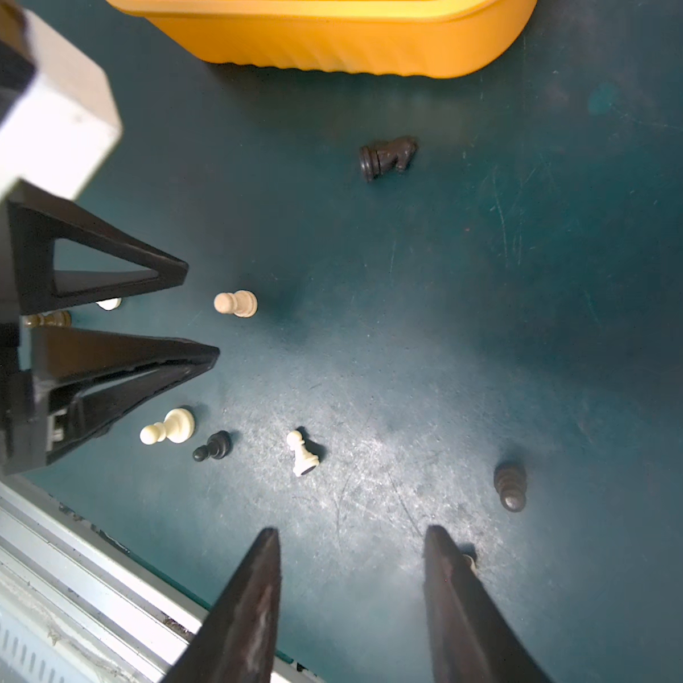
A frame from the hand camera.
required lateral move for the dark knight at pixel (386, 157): right
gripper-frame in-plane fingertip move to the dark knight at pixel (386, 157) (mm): 25 to the right and 75 up
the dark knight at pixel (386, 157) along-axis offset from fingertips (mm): 171
